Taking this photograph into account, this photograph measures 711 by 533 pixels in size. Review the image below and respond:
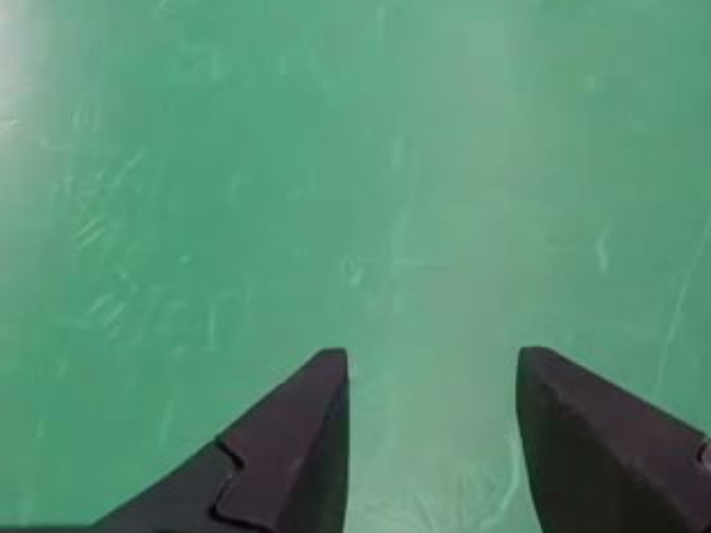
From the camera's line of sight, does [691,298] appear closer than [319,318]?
Yes

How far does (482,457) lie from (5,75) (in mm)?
294

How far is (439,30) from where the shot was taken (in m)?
0.292

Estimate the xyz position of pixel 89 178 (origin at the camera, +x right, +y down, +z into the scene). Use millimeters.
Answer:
(-110, -37, 306)

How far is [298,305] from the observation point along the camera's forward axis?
0.812 feet

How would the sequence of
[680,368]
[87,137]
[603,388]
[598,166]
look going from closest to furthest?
1. [603,388]
2. [680,368]
3. [598,166]
4. [87,137]

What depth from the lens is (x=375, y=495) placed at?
0.687ft

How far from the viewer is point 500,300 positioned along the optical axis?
0.228 meters

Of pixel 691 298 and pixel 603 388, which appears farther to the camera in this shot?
pixel 691 298

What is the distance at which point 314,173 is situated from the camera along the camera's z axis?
273 mm

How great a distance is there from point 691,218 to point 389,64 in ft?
0.425

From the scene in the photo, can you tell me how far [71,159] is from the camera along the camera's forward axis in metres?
0.314

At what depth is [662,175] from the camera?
0.766 feet

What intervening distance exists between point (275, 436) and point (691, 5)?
0.254 meters

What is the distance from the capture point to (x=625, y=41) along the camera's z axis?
26.3 cm

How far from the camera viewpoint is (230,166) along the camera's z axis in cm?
28.7

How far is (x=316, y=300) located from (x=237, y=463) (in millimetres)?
176

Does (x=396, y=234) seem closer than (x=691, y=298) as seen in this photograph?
No

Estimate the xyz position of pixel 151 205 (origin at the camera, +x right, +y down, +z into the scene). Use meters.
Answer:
(-0.080, -0.024, 0.288)

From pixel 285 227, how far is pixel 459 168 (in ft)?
0.215

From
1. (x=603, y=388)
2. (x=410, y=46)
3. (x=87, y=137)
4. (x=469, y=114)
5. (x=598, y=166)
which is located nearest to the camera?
(x=603, y=388)

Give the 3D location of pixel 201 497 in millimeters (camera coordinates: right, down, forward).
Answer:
(-13, 20, 64)

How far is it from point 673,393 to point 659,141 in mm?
87
